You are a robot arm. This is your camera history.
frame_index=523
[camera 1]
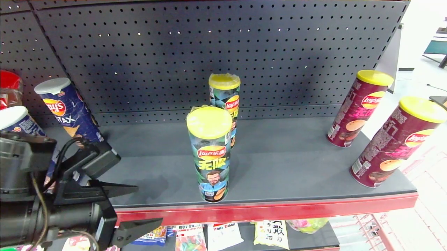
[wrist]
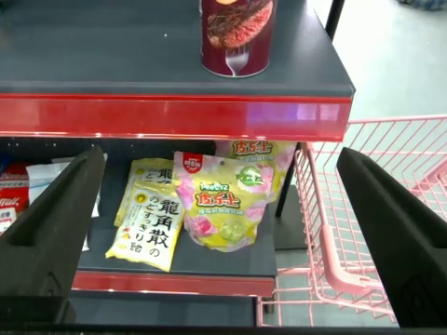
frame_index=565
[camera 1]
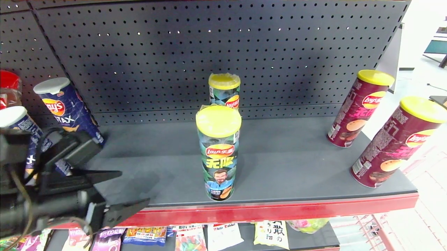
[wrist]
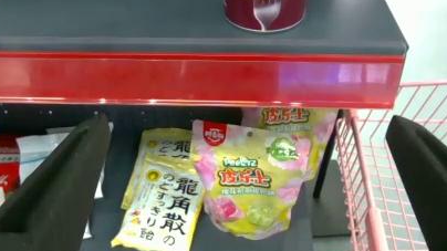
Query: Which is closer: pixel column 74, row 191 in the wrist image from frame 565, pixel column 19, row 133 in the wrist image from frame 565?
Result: pixel column 74, row 191 in the wrist image from frame 565
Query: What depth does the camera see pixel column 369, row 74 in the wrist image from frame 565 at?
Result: 27.4 cm
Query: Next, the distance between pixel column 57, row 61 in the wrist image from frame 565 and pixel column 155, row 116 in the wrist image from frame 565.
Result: 46.7 cm
